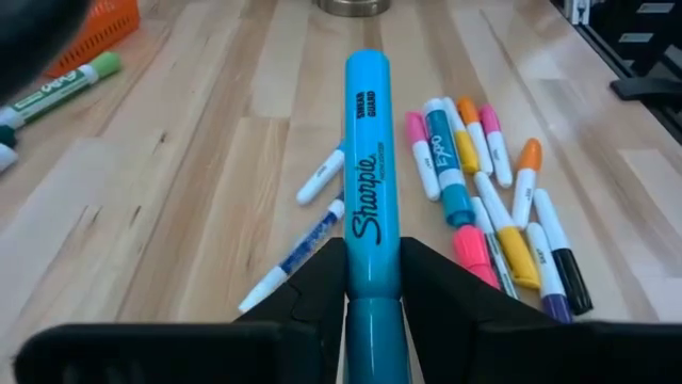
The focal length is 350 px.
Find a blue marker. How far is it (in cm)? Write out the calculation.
Location: (370, 172)
Endpoints: (345, 216), (399, 216)
Size in the image = 399 - 345 = 54 px
Physical size ≈ 1.6 cm
Depth = focal length · physical size / size in the image = 350 · 1.6 / 54 = 10.4 cm
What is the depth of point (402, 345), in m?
0.09
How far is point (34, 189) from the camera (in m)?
0.25
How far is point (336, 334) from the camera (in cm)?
7.8
